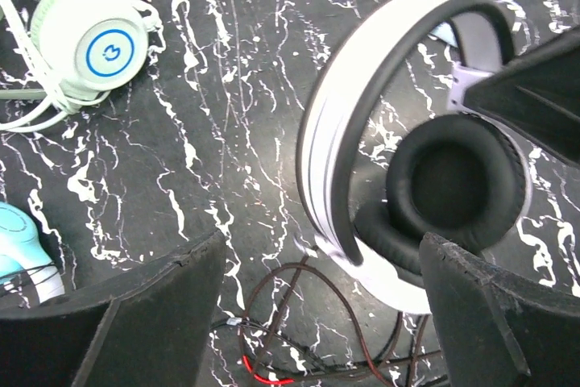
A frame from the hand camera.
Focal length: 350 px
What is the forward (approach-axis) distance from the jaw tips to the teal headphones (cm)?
Approx. 8.8 centimetres

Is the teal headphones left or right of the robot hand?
Left

